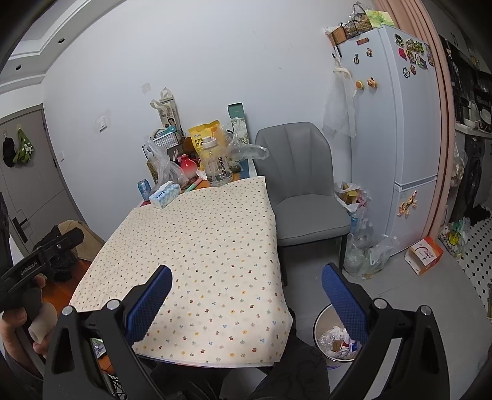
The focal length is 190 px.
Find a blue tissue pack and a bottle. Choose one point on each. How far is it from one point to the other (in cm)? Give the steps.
Blue tissue pack: pixel (169, 190), depth ≈ 82.5 cm
Bottle: pixel (212, 154), depth ≈ 79.6 cm
Gap across the image ≈ 25.7 cm
Depth gap = 82.5 − 79.6 = 2.9 cm
Straight-line distance = √(gap across the image² + depth gap²) = √(25.7² + 2.9²) = 25.9 cm
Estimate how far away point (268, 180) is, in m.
1.15
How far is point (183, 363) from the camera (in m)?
0.23
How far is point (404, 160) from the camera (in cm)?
68.6
